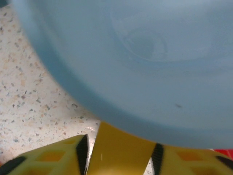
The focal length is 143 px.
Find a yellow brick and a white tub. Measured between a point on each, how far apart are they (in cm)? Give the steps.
Yellow brick: at (122, 146), depth ~ 7.8 cm
White tub: at (146, 55), depth ~ 9.5 cm
Gap across the image ~ 5.6 cm
Depth gap = 9.5 - 7.8 = 1.7 cm
Straight-line distance = sqrt(gap across the image**2 + depth gap**2) = sqrt(5.6**2 + 1.7**2) = 5.9 cm
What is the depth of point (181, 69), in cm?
9.4
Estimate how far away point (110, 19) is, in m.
0.09
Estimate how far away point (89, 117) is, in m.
0.11
